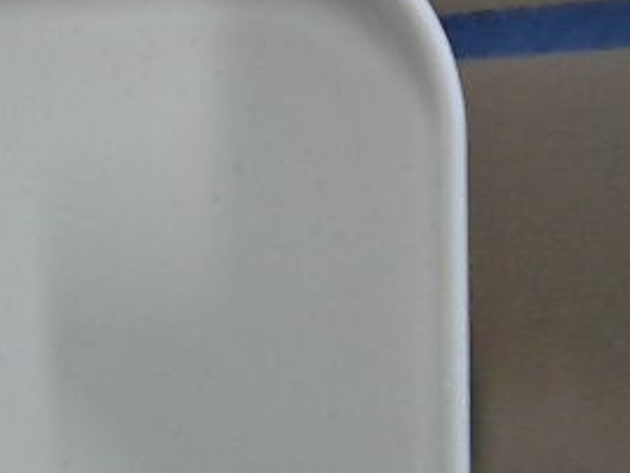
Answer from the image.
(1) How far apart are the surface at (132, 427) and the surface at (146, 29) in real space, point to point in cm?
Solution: About 7.6 cm apart.
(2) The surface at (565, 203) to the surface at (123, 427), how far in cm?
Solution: I get 9.8 cm.
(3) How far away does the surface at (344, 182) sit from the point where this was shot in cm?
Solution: Roughly 20.4 cm.
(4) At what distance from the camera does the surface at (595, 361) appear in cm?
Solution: Estimated at 22.3 cm.
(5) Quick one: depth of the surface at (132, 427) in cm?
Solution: Roughly 20.7 cm from the viewpoint.
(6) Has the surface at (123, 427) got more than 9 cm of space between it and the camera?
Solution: Yes.
